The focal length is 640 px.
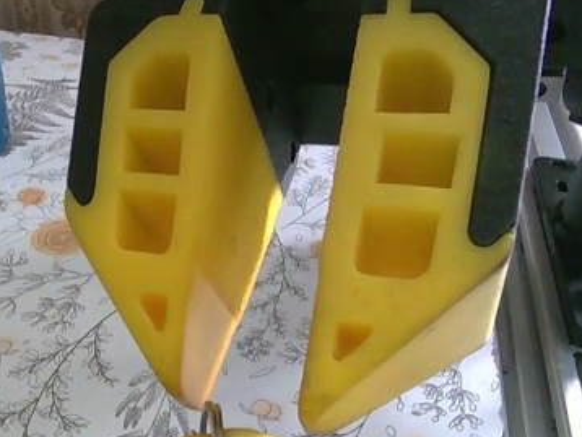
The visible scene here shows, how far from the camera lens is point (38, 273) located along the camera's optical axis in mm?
348

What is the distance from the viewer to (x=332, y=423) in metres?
0.094

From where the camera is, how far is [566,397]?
312mm

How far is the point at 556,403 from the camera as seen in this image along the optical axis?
12.18 inches

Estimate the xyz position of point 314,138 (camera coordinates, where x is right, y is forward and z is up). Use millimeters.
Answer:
(5, 162, 20)

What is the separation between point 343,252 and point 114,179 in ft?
0.134

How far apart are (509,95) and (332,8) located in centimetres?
4.7

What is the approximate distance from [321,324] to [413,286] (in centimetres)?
1.4

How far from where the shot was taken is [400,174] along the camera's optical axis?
0.328ft

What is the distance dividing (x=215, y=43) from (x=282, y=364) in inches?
8.96

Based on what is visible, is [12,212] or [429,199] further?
[12,212]

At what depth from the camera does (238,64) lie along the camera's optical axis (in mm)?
116

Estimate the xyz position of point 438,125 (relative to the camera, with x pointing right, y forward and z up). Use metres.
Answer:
(0.021, 0.094, 0.013)

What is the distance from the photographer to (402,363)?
0.307ft

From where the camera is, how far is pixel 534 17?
0.094 m

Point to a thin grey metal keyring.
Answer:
(215, 423)

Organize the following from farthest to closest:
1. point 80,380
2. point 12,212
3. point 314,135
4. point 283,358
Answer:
point 12,212, point 283,358, point 80,380, point 314,135

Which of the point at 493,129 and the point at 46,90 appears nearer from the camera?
the point at 493,129
